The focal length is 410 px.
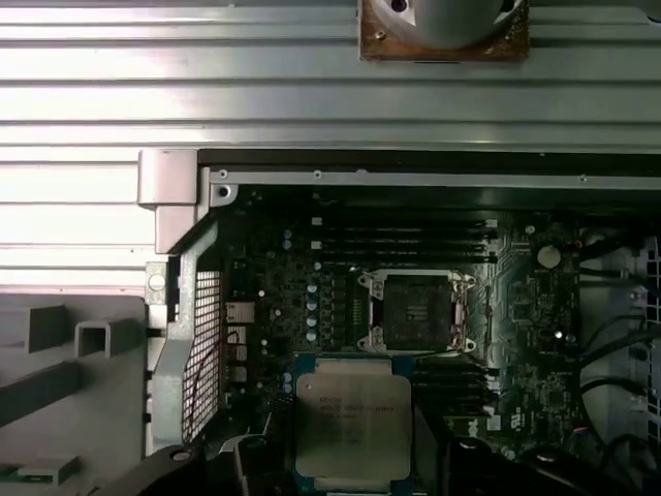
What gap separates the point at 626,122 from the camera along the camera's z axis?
37.9cm

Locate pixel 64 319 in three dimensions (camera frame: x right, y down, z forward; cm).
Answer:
(-24.7, 6.3, 38.0)

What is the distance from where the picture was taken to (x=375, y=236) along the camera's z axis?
14.16 inches

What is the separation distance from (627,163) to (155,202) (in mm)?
247

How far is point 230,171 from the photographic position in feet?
0.708

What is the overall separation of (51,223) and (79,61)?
16.1 centimetres

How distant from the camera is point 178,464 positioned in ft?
0.318

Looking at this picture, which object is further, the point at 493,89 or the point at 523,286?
the point at 493,89

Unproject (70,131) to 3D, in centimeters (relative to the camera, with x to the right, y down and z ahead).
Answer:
(-25.0, -11.7, 39.4)

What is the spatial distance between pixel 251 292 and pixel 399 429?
23.3 cm

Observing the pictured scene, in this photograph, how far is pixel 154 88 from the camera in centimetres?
39.4

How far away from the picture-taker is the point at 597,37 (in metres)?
0.383

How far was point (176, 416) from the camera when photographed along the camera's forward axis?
211 mm

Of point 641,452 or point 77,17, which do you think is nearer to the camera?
point 641,452

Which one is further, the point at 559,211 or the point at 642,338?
the point at 559,211

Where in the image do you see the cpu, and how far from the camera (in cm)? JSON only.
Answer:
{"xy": [354, 420], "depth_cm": 15.0}

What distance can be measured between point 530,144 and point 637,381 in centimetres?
23.6

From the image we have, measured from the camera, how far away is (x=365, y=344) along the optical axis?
0.357m
